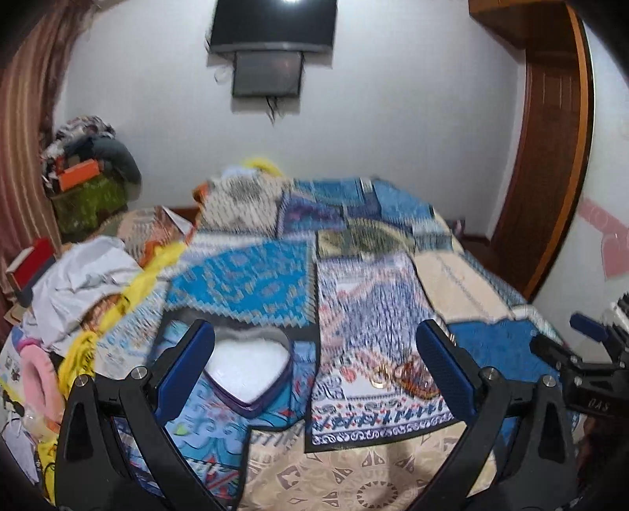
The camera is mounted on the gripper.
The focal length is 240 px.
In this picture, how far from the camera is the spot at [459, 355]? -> 76 mm.
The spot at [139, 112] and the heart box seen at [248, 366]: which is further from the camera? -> The spot at [139, 112].
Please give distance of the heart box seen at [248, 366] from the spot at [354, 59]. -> 1633 mm.
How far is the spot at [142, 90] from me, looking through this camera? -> 1007 mm.
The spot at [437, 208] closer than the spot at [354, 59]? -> No.
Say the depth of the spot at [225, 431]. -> 170 mm.
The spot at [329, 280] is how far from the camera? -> 383 mm.
